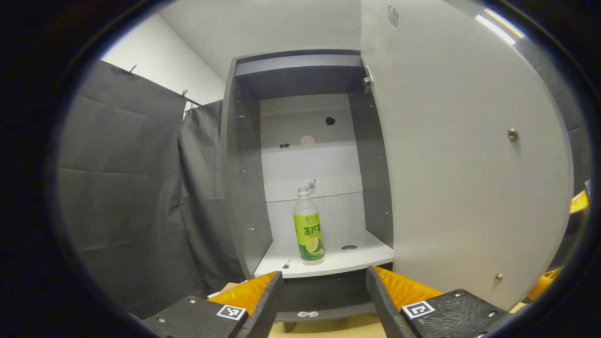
Query: Is the gap between the camera and the spot at (x=227, y=106) smaller than 62 cm? Write 1 for yes and 0 for no.
Result: 1
Query: Is the gap between the camera and the spot at (x=445, y=188) smaller than 10 cm? Write 1 for yes and 0 for no.
Result: 0
Query: Is the gap between the camera and the spot at (x=365, y=124) smaller than 36 cm? Write 1 for yes and 0 for no.
Result: 0
Query: Is the gap between the camera and the spot at (x=266, y=160) smaller than 48 cm? Write 1 for yes and 0 for no.
Result: 0
Query: Is the gap between the camera and the spot at (x=384, y=65) smaller than 20 cm? Write 1 for yes and 0 for no.
Result: 0
Query: Is the gap between the camera and the spot at (x=390, y=165) smaller than 50 cm? Write 1 for yes and 0 for no.
Result: 1
Query: From this vantage point, how far off is the spot at (x=395, y=207)?
Result: 35.2 cm.
Query: I'd like to know the distance between the spot at (x=227, y=106) and the spot at (x=445, y=188).
Result: 46.7 cm.
